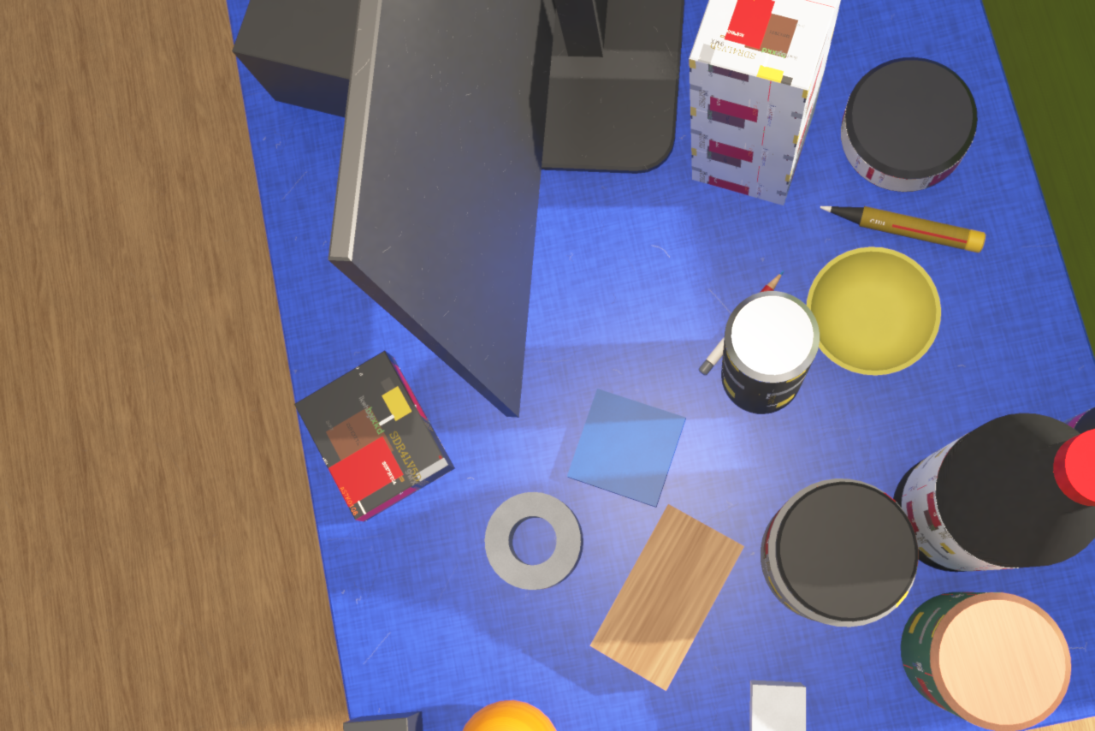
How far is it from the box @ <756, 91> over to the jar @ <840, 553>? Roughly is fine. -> 26 cm
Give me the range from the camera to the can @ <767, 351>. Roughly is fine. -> 68 cm
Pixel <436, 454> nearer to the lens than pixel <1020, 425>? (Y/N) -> N
